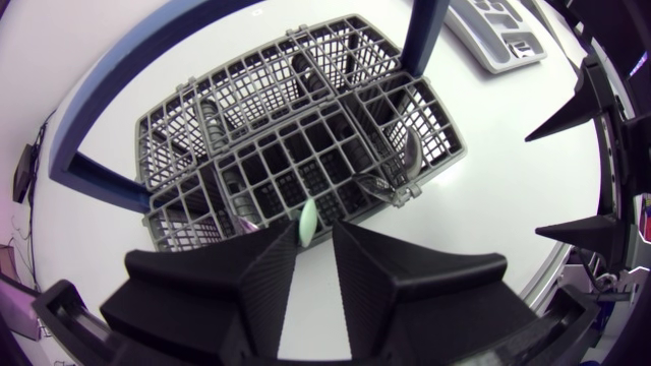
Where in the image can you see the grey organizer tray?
(500,37)

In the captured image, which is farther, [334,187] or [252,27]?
[252,27]

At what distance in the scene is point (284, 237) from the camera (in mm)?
80

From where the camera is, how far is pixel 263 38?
1.050 ft

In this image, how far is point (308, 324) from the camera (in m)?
0.210

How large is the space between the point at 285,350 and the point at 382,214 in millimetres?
196

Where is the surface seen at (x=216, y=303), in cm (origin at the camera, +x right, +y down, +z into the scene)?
(-2.0, 2.8, 3.7)

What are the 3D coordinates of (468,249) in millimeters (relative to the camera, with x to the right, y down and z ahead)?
(184, 101, 221)

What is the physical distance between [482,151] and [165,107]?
360 mm

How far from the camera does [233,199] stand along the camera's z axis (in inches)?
5.25

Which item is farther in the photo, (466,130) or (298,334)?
(466,130)

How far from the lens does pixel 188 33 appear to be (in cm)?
5.1

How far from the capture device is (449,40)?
308 millimetres

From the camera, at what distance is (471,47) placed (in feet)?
0.937

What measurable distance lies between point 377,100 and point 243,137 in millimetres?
91

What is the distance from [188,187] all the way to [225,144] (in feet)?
0.126

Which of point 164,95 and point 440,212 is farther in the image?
point 164,95

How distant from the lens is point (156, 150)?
143 mm
